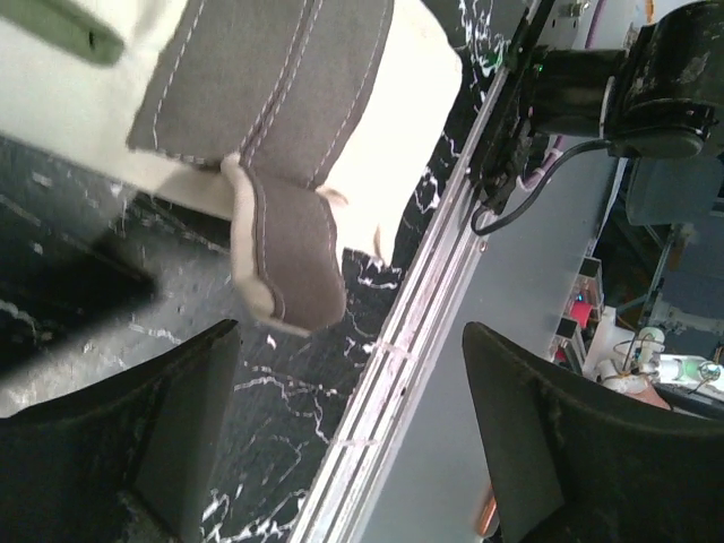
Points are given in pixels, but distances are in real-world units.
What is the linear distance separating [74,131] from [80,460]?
0.09m

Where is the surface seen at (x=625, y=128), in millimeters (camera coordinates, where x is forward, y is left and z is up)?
(292, -181, 98)

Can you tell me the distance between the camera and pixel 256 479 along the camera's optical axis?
22.5 cm

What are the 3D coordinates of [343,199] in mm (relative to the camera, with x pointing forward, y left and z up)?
(202, 5, 34)

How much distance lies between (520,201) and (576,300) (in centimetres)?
43.9

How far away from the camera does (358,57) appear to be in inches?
6.69

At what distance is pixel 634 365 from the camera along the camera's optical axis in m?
0.96

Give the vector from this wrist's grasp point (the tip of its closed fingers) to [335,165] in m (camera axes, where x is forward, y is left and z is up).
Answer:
(0.040, 0.007, 0.066)

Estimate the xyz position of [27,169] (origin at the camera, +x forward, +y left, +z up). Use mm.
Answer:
(115, 86, 28)

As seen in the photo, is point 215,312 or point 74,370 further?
point 215,312

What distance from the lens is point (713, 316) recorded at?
2.69 meters

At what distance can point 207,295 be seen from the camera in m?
0.17

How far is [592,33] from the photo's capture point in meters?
0.45

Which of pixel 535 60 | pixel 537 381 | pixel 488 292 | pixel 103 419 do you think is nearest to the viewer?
pixel 103 419

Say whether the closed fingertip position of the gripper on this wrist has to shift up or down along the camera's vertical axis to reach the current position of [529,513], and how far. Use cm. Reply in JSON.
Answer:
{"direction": "down", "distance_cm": 3.2}

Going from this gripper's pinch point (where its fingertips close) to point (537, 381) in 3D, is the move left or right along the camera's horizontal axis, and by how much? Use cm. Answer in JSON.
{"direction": "right", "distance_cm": 3.9}

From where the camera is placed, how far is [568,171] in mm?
527

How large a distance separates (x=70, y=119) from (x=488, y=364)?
0.13 metres

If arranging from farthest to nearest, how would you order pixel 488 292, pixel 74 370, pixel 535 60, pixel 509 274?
pixel 509 274 → pixel 488 292 → pixel 535 60 → pixel 74 370

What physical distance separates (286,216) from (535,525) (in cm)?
11.2

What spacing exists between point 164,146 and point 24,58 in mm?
39

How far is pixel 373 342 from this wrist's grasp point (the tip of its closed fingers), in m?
0.13

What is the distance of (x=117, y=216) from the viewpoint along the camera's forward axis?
13.6 cm

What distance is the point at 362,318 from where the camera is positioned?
26.2cm

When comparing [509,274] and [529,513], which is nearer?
[529,513]

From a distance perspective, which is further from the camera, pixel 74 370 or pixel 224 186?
pixel 224 186

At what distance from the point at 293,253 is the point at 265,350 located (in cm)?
7.4
